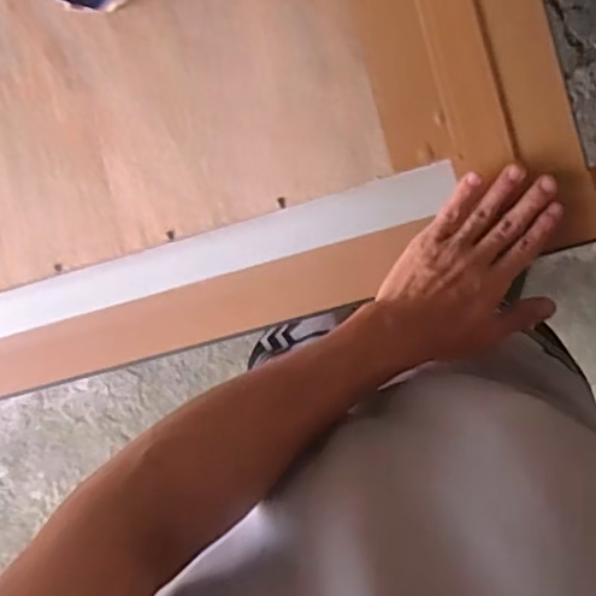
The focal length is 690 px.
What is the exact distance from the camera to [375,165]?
52.4 centimetres

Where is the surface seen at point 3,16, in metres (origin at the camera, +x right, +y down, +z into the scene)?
(-0.240, -0.231, 0.568)

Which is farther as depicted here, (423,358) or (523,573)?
(423,358)

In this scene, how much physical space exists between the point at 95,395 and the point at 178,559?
121.9 centimetres

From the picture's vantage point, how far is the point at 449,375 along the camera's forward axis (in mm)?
500

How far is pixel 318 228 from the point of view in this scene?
53.4 centimetres

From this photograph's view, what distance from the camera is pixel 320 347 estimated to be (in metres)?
0.444

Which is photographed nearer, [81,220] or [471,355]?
[471,355]

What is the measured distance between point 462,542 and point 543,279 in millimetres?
1084

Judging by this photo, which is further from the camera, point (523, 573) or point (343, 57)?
point (343, 57)

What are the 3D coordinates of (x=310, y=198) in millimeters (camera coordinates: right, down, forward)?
(10, -79, 541)

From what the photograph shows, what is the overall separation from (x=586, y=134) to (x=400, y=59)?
0.829 metres

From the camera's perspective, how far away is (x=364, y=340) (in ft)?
1.485

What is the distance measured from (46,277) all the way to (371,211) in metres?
0.284

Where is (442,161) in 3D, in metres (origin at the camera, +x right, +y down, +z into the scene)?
(0.110, -0.104, 0.513)

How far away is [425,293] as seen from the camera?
48.6 cm

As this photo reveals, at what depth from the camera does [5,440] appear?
1569 millimetres

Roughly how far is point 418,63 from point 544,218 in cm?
15.1

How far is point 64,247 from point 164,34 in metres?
0.196

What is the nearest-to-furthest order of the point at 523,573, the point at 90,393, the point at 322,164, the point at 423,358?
the point at 523,573 → the point at 423,358 → the point at 322,164 → the point at 90,393

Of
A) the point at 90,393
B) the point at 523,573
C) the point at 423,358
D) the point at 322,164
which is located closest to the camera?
the point at 523,573

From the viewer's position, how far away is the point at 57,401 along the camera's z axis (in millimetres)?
1514

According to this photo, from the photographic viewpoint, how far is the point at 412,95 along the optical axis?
1.681 ft
